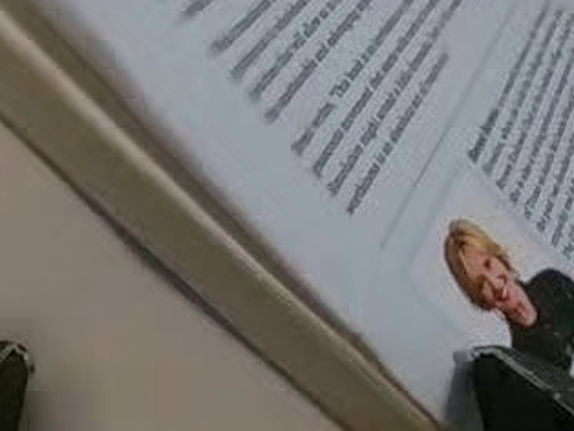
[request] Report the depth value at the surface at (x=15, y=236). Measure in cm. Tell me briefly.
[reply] About 10.0 centimetres from the camera.
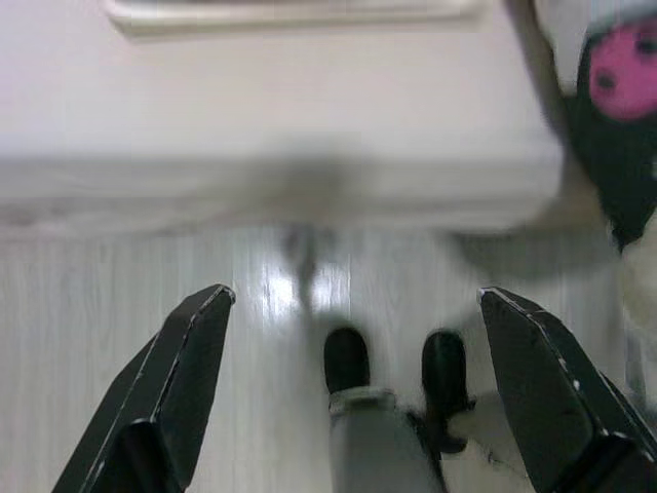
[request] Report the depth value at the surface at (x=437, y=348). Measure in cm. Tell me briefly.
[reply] About 65.4 centimetres from the camera.
